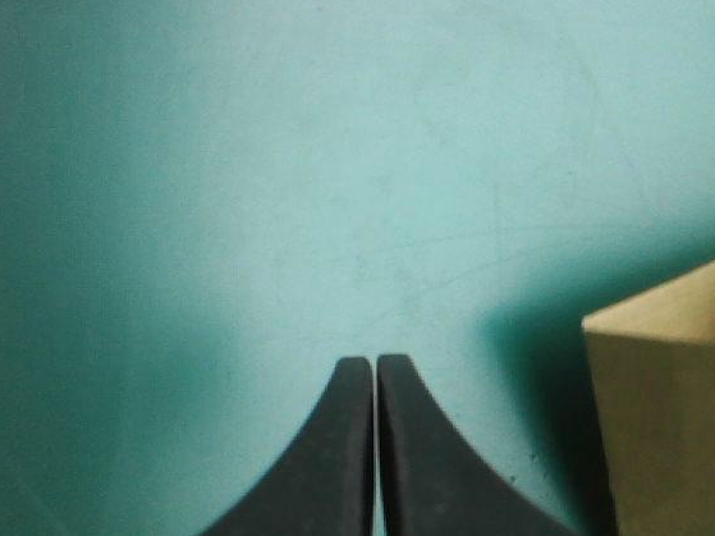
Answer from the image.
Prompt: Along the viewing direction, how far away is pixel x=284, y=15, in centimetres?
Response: About 26.7 cm.

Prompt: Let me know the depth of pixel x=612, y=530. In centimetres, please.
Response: About 31.0 cm.

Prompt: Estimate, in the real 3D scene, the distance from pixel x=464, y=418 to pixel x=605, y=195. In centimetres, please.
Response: About 13.4 cm.

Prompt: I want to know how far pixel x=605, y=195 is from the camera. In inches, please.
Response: About 12.5 in.

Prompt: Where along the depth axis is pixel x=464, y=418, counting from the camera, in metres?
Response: About 0.287 m.

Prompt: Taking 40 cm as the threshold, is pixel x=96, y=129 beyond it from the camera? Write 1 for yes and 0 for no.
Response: 0

